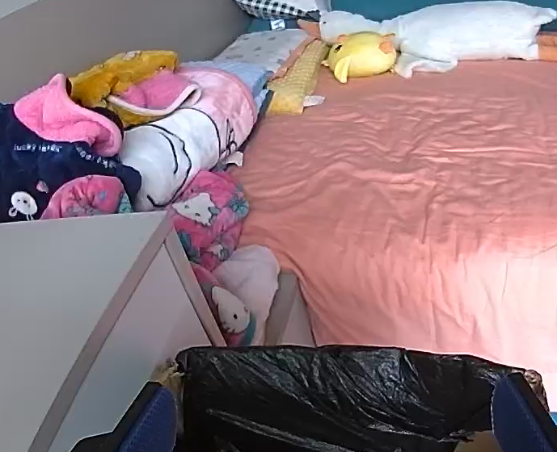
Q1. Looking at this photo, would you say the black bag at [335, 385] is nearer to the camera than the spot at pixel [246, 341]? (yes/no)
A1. yes

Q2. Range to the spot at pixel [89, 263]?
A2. It's 41.2 cm away.

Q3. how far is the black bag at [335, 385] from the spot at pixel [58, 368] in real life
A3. About 21.6 cm apart.

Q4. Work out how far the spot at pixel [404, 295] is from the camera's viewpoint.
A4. I'd say 79.2 cm.

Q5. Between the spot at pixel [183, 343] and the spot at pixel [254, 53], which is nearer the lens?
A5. It's the spot at pixel [183, 343].

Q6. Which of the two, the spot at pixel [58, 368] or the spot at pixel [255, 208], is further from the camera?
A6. Probably the spot at pixel [255, 208].

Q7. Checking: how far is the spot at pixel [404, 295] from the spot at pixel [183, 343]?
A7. Roughly 44.4 cm in a straight line.

